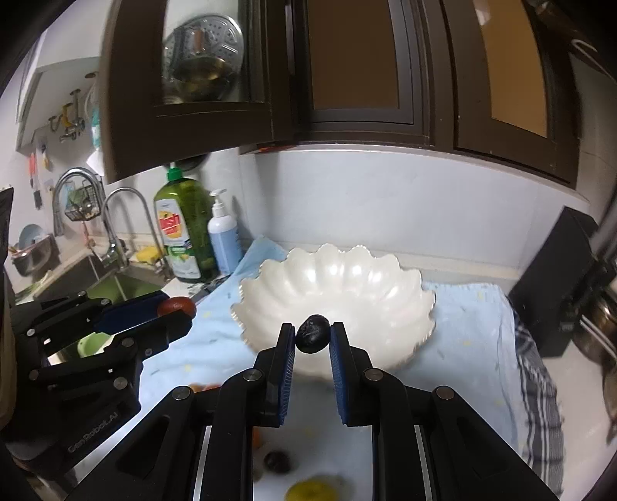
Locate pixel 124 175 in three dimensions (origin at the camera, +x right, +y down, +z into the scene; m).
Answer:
(-0.197, -0.095, 0.179)

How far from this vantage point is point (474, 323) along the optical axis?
32.1 centimetres

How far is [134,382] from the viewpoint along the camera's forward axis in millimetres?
73

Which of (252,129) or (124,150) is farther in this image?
(252,129)

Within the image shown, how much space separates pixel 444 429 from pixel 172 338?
14.2cm

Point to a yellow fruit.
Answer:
(312, 491)

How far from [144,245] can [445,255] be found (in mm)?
847

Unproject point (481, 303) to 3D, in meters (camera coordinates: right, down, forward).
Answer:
(0.301, 0.069, 0.341)

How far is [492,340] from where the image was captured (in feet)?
0.94

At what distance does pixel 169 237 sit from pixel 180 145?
0.25 meters

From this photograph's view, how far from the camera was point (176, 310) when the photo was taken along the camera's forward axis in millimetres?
127

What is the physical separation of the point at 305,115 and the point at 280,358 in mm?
549

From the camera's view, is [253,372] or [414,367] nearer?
[253,372]

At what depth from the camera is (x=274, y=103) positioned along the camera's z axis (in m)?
0.34

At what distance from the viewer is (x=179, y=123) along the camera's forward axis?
0.22 m

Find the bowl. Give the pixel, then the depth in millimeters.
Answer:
(335, 281), 432 millimeters

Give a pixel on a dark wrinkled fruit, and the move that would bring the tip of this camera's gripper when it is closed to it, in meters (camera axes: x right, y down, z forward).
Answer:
(313,333), offset (0.000, -0.002, -0.012)

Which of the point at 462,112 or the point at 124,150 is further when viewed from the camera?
the point at 462,112

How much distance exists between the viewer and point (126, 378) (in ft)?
0.23

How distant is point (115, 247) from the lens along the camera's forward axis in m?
0.57
